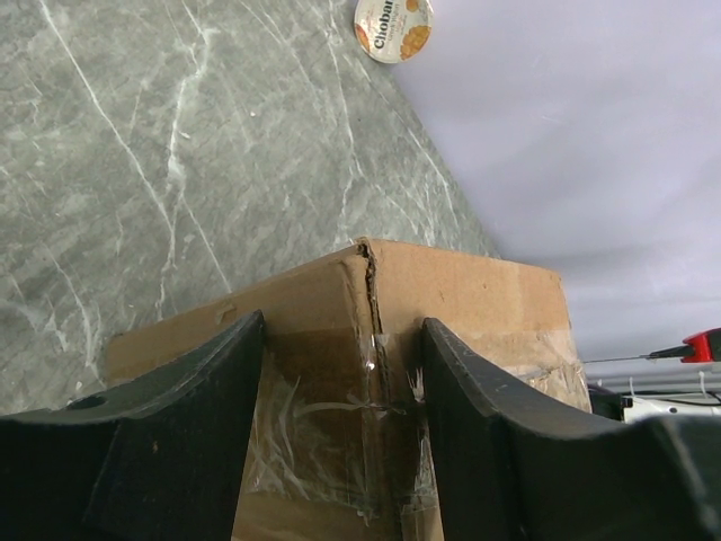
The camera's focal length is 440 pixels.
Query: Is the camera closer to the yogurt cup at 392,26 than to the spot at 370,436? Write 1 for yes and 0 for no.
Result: 0
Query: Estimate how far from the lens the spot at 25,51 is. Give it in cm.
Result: About 27.4 centimetres
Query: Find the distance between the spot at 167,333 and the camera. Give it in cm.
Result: About 21.0 centimetres
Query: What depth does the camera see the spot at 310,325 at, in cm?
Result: About 13.3 centimetres
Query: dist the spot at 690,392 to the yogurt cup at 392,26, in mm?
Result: About 763 millimetres
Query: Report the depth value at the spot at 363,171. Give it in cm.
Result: About 49.7 centimetres
